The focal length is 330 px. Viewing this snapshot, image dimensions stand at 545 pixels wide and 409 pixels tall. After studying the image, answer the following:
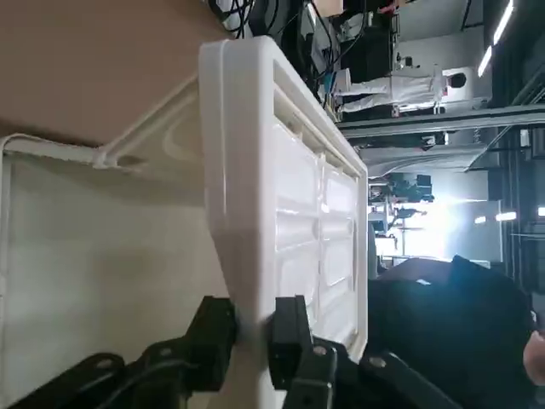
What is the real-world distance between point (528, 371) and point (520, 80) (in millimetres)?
5268

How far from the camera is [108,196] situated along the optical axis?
1.017 feet

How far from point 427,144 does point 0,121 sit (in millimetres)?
5836

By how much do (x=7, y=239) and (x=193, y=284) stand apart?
22.2cm

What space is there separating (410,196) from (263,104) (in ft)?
21.16

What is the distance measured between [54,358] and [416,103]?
416.7cm

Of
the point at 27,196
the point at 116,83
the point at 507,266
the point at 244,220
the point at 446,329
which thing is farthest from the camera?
the point at 507,266

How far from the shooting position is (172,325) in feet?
1.25

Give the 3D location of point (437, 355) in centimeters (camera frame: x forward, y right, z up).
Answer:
(100.3, 49.8, -45.4)

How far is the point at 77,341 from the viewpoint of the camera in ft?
0.91

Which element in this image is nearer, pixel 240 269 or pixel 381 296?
pixel 240 269

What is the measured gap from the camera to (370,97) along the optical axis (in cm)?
391.8

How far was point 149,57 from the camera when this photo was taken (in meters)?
0.39

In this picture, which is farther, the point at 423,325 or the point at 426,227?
the point at 426,227

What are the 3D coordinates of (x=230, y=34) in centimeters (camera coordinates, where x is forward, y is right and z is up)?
(57.1, -7.8, 30.3)

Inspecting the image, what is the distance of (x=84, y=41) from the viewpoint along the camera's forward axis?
1.017 ft

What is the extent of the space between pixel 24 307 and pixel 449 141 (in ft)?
20.70

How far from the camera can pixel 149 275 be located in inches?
13.90

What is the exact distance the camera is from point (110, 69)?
1.107 ft

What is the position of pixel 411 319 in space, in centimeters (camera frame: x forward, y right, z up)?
(106.4, 44.4, -36.4)

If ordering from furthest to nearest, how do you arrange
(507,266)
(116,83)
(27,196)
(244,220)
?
1. (507,266)
2. (116,83)
3. (27,196)
4. (244,220)

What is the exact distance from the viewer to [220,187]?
11.8 centimetres

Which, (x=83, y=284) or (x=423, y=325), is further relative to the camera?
(x=423, y=325)
